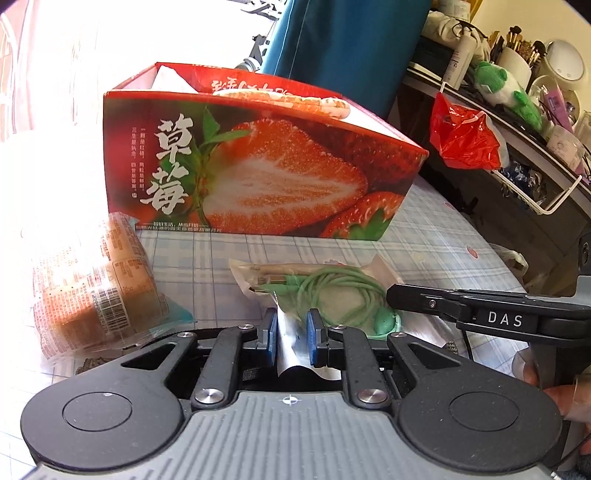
**What depth does the camera see point [186, 285] at?**
~20.5 cm

**Say the depth of point [369, 58].**
~44.0 cm

**Is point [434, 233] more in the foreground than point [201, 291]? Write 1 for yes and 0 for no.**
0

**Estimate how far point [434, 233] lies from point [385, 83] in the physical scene.**
~33.0 cm

**From this vantage point, how far off is point [223, 193]?**
~22.9 cm

